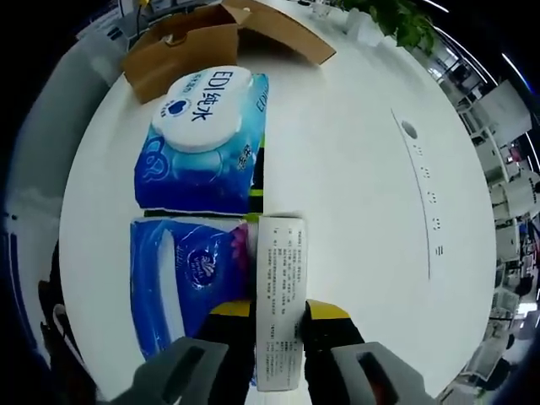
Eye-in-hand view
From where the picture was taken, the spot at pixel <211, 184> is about 4.2 in away.
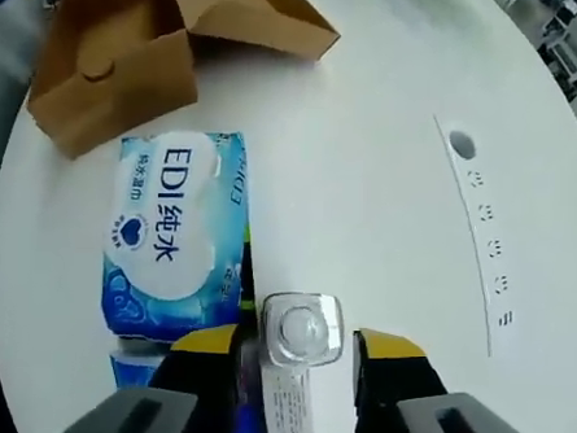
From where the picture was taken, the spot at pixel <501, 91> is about 13.0 in away.
